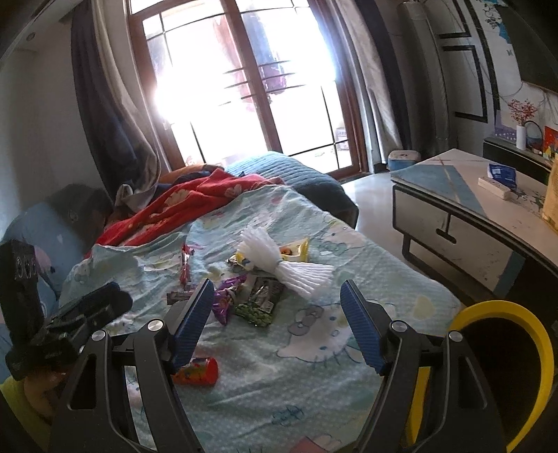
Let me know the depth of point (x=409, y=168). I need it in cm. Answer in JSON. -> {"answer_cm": 84.5}
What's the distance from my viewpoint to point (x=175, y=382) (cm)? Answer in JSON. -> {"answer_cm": 18.3}
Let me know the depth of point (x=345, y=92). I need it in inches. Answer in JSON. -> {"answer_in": 64.3}
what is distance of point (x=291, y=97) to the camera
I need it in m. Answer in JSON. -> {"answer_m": 1.623}
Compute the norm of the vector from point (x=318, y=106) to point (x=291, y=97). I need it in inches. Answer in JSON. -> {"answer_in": 11.0}
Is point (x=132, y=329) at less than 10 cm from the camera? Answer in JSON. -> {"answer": false}
